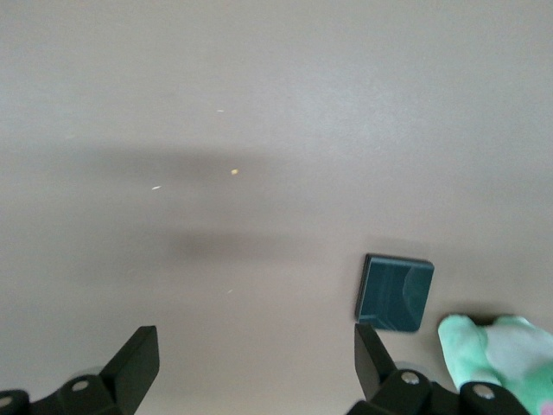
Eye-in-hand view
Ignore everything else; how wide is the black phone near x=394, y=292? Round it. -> 0.07 metres.
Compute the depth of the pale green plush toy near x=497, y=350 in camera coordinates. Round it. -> 0.31 metres.
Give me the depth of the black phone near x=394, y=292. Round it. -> 0.36 metres.
